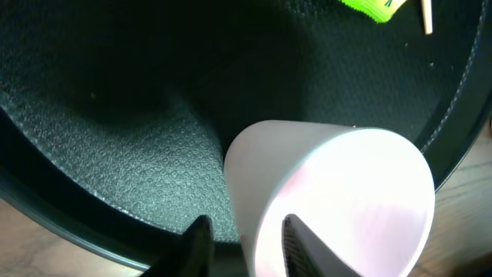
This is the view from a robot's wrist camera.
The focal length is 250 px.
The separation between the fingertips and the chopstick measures 191 mm.
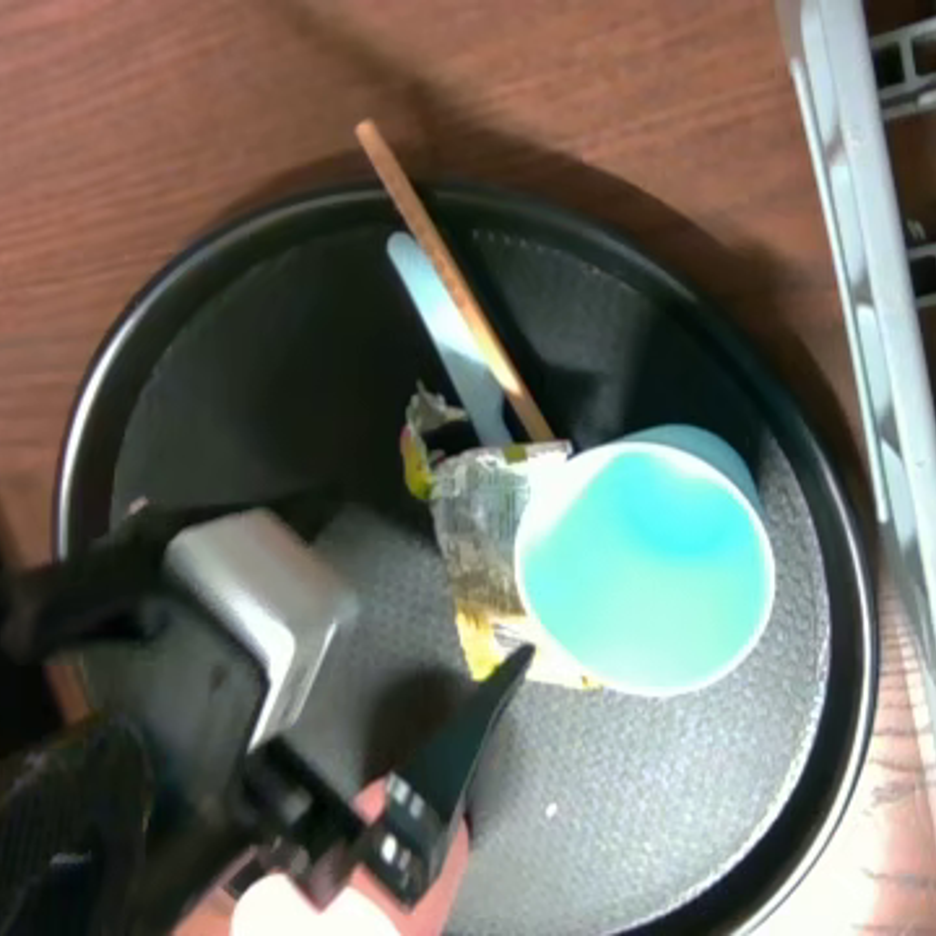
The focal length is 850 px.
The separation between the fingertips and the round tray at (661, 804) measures 284 mm.
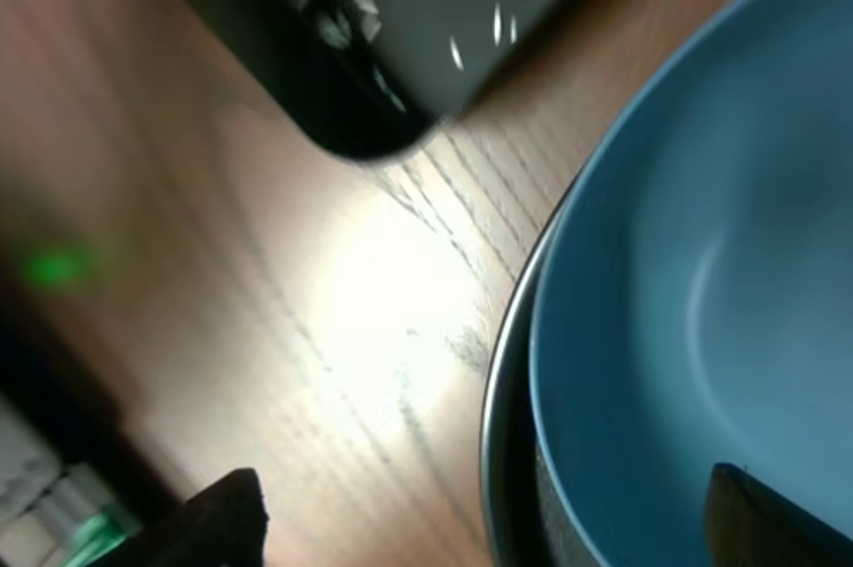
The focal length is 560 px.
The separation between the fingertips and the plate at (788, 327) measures 126 mm.
